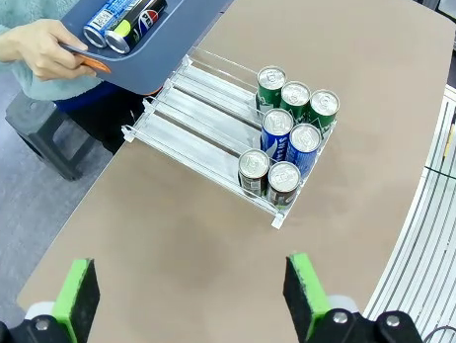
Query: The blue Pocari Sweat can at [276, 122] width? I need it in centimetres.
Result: 4.7 centimetres
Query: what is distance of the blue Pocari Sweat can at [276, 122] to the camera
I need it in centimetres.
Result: The depth is 57.4 centimetres.
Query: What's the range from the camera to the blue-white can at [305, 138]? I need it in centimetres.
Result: It's roughly 55.3 centimetres from the lens.
